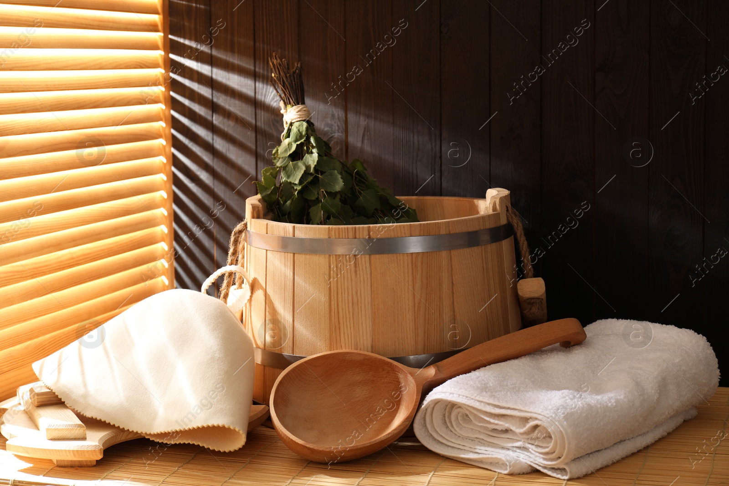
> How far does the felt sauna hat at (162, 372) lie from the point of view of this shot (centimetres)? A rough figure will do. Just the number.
111
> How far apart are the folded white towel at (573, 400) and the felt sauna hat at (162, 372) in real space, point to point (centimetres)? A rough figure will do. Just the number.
45
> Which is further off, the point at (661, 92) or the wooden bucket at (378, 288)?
point at (661, 92)
